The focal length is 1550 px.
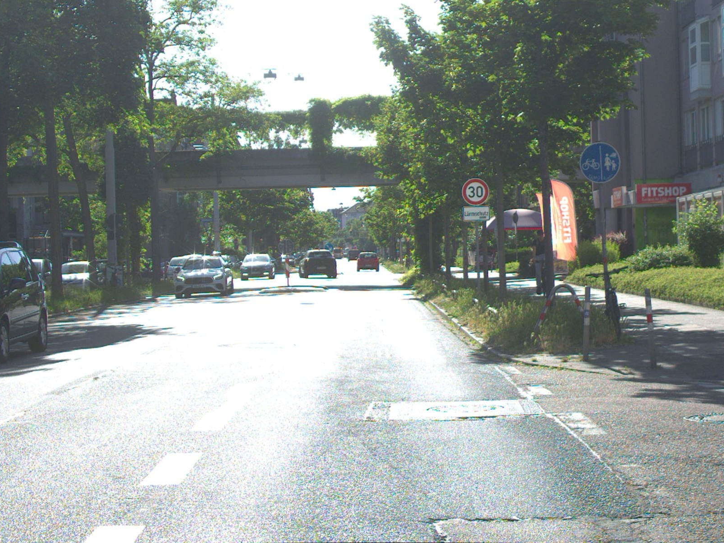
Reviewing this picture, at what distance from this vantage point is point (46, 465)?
10.9 meters

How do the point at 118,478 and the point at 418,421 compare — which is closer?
the point at 118,478

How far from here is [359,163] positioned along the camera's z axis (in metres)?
71.3

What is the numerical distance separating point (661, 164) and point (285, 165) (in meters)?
18.9

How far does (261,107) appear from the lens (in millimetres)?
64477

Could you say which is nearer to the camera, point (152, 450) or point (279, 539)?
point (279, 539)

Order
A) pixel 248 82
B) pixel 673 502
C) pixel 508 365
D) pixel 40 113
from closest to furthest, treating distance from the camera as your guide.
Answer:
pixel 673 502 < pixel 508 365 < pixel 40 113 < pixel 248 82

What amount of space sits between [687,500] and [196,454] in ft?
12.3

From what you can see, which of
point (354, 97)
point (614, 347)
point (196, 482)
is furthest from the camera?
point (354, 97)

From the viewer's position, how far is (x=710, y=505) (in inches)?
346

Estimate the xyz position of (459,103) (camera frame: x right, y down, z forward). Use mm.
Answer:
(1992, -3389, 31459)

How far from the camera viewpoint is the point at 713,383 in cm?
1693

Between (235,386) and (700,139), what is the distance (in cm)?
4708

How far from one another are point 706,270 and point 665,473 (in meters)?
26.6

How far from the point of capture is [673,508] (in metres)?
8.74

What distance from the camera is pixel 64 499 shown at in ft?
31.0

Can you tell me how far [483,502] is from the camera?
9.14 meters

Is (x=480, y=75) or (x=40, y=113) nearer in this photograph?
(x=480, y=75)

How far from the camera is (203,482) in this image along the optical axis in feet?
32.1

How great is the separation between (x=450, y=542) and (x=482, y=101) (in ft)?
70.3

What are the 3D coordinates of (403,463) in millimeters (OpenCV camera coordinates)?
(282, 1304, 10600)

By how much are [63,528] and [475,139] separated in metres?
28.3

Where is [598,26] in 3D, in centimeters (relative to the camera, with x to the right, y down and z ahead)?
(365, -375, 2381)
